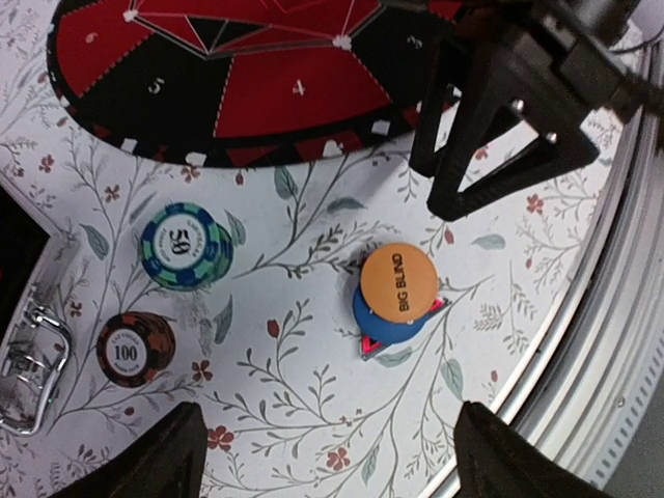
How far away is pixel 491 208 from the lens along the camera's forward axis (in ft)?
0.799

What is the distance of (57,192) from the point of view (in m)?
0.216

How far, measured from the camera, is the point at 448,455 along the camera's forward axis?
204mm

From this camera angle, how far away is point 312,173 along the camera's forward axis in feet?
0.773

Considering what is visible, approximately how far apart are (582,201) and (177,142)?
1.095 feet

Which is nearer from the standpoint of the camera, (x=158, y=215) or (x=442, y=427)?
(x=158, y=215)

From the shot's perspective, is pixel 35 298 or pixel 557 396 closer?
pixel 35 298

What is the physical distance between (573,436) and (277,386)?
0.793ft

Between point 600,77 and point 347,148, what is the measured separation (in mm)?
170

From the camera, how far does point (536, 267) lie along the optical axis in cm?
23.8

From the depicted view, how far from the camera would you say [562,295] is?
253mm

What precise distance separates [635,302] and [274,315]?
1.051 feet

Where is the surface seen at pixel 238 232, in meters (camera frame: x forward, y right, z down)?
(0.223, -0.059, -0.007)

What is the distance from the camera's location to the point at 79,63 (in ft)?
0.779

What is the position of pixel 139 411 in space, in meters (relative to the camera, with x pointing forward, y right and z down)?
(0.193, -0.125, 0.110)

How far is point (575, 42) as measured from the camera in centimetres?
8.6

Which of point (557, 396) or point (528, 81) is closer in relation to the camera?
point (528, 81)

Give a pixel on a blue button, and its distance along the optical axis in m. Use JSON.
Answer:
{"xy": [374, 316], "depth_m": 0.205}

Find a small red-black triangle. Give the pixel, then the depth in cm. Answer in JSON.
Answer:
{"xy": [370, 348], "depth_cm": 21.3}
